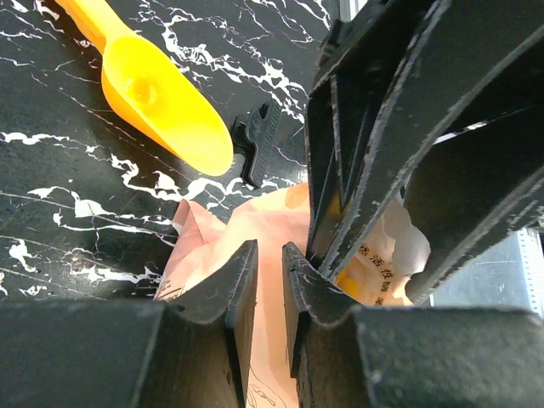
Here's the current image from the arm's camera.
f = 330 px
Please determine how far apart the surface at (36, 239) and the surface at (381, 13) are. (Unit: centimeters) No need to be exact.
24 cm
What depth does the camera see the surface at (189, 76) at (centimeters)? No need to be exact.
31 cm
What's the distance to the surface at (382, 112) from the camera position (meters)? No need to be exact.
0.09 m
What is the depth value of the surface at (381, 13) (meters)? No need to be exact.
0.09 m
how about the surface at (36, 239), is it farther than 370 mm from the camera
no
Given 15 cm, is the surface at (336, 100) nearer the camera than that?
yes
